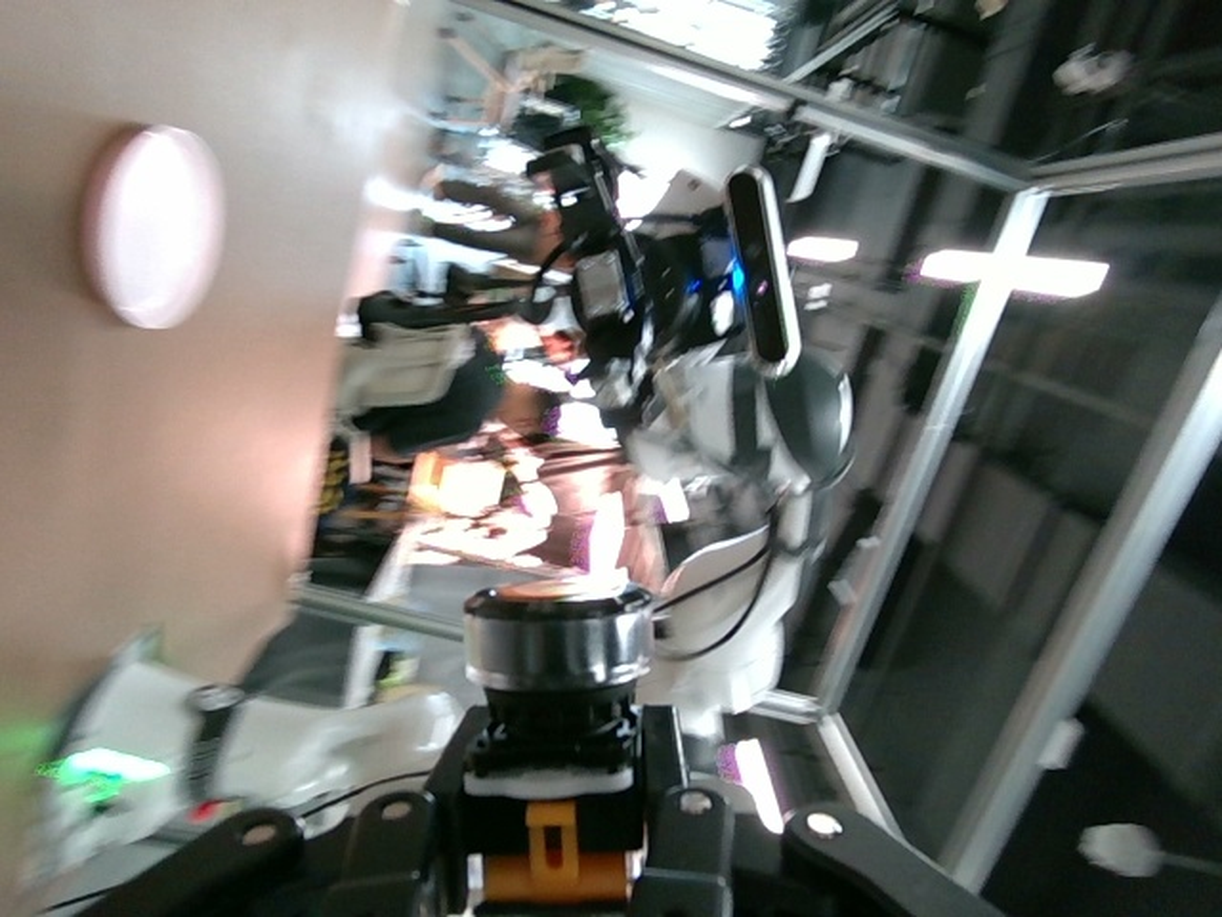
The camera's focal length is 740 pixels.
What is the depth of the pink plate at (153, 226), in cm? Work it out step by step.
Physical span ≈ 18.9 cm
Edge pixels: (152, 127), (152, 329)
Span in pixels = 329 − 127 = 202 px
Depth = focal length × physical span ÷ span in pixels = 740 × 18.9 ÷ 202 = 69.2 cm
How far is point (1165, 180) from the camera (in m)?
0.95
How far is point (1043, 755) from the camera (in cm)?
97.7
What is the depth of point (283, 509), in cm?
132.1
